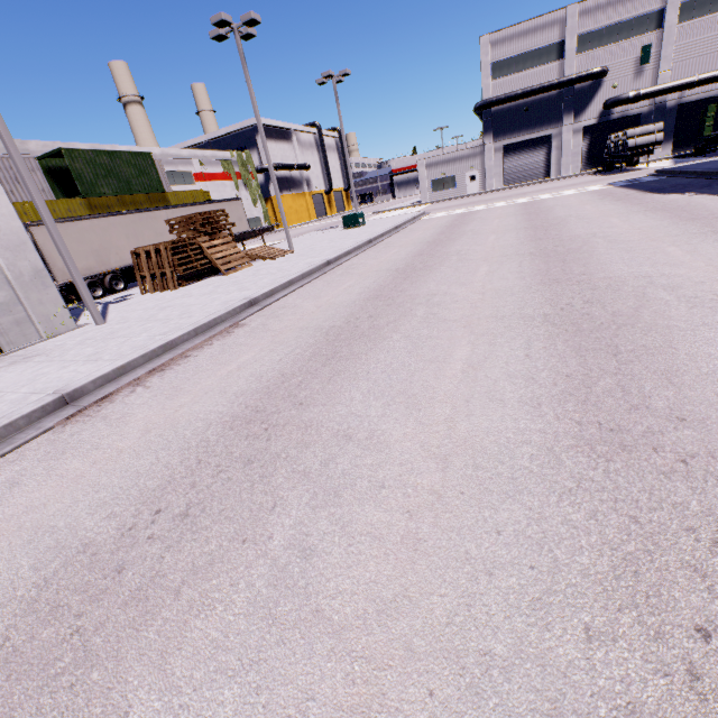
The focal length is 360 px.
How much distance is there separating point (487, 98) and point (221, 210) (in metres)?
37.9

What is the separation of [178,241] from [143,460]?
14.8 m

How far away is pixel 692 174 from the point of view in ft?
61.8

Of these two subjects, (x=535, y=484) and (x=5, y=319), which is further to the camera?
(x=5, y=319)

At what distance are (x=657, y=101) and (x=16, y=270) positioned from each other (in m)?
51.9

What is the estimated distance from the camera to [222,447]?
3961 millimetres

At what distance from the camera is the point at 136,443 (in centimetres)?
439

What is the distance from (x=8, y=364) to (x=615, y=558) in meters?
11.5

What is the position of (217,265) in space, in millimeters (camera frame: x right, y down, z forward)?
(-6143, -4055, 15539)

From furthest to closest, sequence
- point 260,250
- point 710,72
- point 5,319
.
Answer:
point 710,72 → point 260,250 → point 5,319

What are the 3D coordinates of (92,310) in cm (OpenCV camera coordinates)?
(-767, -141, 1034)

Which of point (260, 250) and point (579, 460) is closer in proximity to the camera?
point (579, 460)

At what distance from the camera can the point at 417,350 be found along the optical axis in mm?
5316

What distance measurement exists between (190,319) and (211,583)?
25.3 feet

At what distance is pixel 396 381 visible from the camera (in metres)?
4.56

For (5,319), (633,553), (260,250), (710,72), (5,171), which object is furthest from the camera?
(710,72)

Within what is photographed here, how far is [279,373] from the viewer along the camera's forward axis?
5.53m

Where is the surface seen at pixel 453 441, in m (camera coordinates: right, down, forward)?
(0.88, 0.76, 3.32)

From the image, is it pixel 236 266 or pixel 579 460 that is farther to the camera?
pixel 236 266

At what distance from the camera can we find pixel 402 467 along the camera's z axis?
10.3ft

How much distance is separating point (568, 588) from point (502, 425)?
1.54 meters

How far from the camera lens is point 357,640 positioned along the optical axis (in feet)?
6.48

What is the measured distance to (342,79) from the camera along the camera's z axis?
2542 centimetres
